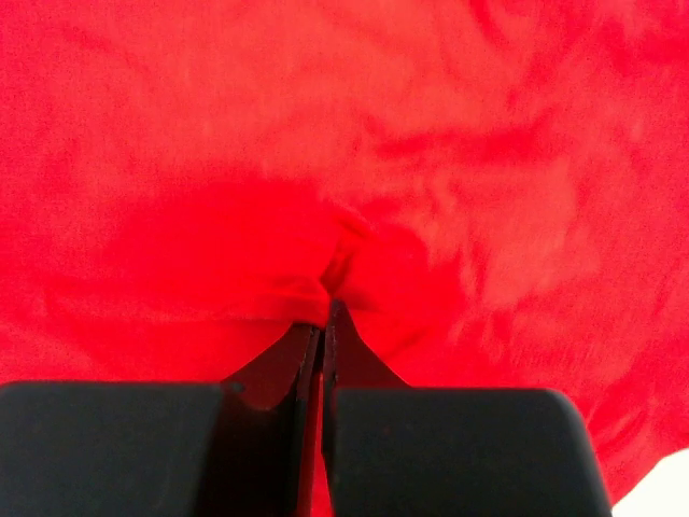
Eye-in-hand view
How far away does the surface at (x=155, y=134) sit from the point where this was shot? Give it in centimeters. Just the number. 16
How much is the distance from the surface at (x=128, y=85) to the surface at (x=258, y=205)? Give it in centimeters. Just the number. 7
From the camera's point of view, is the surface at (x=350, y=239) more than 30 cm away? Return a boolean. false
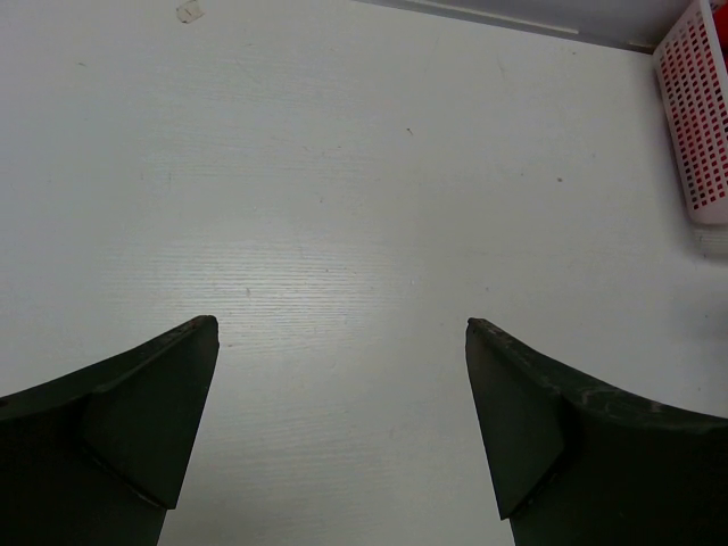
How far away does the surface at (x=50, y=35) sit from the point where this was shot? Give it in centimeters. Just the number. 42
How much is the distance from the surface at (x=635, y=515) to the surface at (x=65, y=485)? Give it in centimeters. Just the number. 9
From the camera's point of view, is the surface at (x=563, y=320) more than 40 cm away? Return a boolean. true
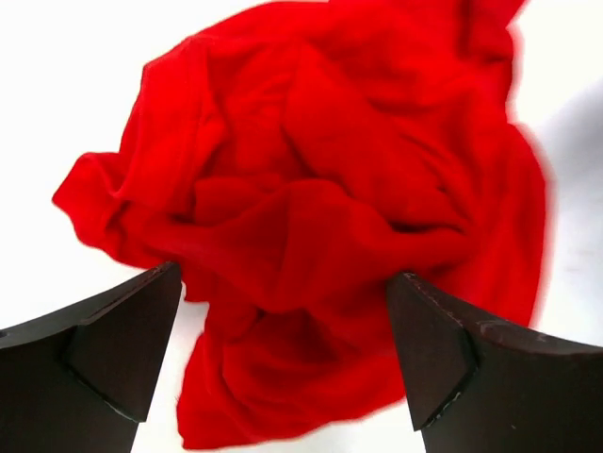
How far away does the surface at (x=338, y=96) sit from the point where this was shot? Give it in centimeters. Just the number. 18
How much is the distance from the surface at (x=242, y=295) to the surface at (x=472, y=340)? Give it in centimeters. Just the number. 15
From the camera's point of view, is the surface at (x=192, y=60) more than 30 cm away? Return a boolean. false
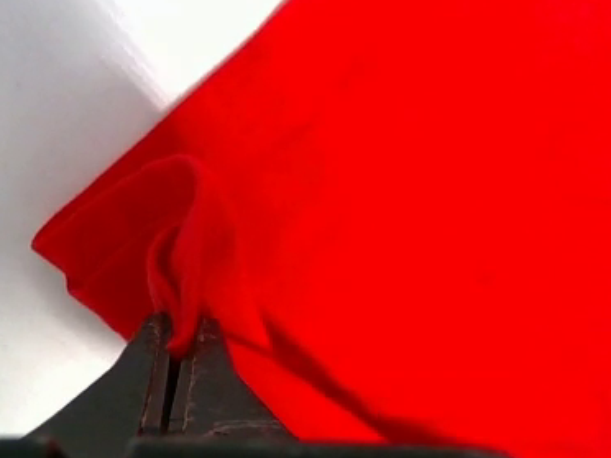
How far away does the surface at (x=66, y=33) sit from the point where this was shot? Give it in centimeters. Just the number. 16
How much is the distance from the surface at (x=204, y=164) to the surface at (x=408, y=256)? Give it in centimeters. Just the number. 8
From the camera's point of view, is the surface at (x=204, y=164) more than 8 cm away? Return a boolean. true
